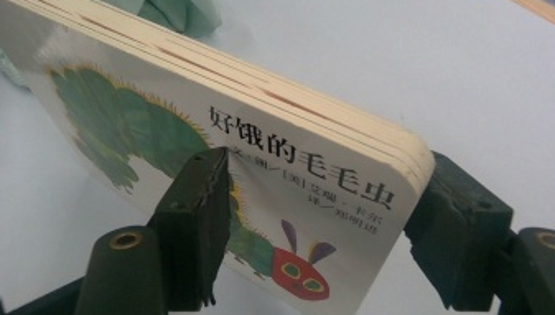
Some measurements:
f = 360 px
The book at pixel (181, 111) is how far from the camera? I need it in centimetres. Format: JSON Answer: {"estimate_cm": 9.4}
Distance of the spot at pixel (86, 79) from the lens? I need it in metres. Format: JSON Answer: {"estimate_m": 0.120}
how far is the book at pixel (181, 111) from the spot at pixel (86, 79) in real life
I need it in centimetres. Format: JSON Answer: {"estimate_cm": 4.9}
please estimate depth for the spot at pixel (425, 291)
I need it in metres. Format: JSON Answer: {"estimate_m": 0.180}
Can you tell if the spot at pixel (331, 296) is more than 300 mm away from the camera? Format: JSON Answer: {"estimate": false}
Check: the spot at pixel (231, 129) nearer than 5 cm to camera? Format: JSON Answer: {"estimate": false}
